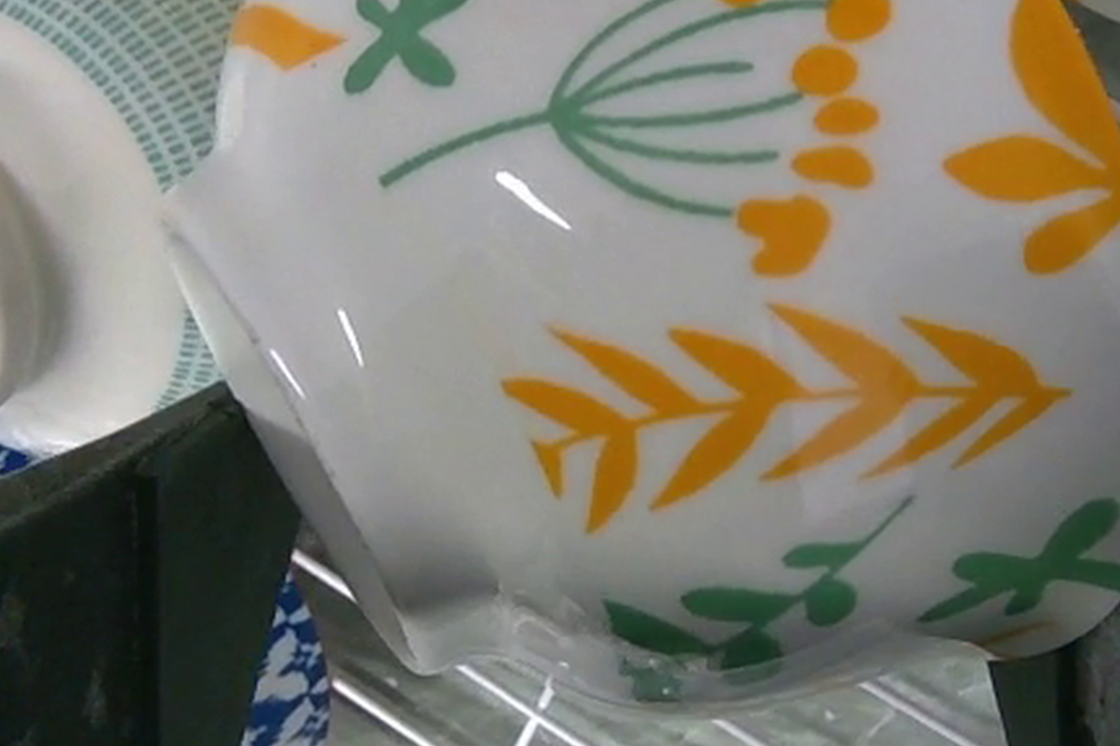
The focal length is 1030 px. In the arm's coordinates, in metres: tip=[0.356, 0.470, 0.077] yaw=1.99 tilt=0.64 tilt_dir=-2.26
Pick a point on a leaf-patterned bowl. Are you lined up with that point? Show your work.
Leaf-patterned bowl: at (663, 224)
Going straight down, the gripper lands at: (648, 370)
Gap right in the image ≈ 0.025 m
Gap up in the image ≈ 0.043 m
Image right, in the arm's axes = (cos(yaw), sin(yaw)) = (cos(1.99), sin(1.99)) = (-0.407, 0.913)
Image up, in the arm's axes = (-sin(yaw), cos(yaw)) = (-0.913, -0.407)
Move = gap right · image right + gap up · image up = 0.025 · (-0.407, 0.913) + 0.043 · (-0.913, -0.407) = (-0.049, 0.005) m
Target = tip + move = (0.356, 0.470) + (-0.049, 0.005) = (0.307, 0.475) m
Length of the move = √((-0.049)² + 0.005²) = 0.049 m
Lined up (within 0.02 m)? 0.049 ≥ 0.02, so no
